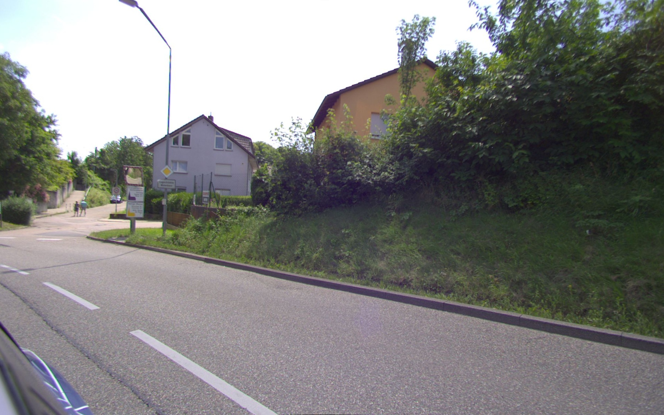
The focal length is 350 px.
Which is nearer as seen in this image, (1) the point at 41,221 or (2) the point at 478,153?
(2) the point at 478,153

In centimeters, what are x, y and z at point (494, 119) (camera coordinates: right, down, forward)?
(365, -184, 749)

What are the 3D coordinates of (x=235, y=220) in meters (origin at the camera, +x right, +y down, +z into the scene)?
(-3.20, 0.46, 12.03)

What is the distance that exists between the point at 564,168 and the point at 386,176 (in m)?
4.07

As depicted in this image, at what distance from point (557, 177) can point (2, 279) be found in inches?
454

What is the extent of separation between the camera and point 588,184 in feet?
20.4

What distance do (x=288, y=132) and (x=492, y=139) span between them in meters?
6.42

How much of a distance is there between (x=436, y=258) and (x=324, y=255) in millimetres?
2765

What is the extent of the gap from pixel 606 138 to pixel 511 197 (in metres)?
1.99

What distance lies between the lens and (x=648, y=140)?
21.1 feet

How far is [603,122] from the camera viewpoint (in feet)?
21.1

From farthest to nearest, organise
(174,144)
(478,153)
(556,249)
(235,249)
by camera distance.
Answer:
(174,144) > (235,249) > (478,153) > (556,249)

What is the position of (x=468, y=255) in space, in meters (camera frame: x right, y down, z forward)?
(2.66, 0.90, 6.51)

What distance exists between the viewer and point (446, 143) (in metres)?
9.17

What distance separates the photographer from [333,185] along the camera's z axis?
33.5 ft

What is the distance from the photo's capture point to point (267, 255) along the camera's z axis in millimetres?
9604

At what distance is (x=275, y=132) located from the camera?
37.5ft

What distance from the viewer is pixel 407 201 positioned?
861 cm

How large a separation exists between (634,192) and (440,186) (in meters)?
3.61

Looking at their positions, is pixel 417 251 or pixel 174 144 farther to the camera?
pixel 174 144

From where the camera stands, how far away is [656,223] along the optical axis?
5.30 meters

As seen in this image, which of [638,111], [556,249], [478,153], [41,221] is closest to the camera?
[556,249]

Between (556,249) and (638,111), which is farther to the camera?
(638,111)
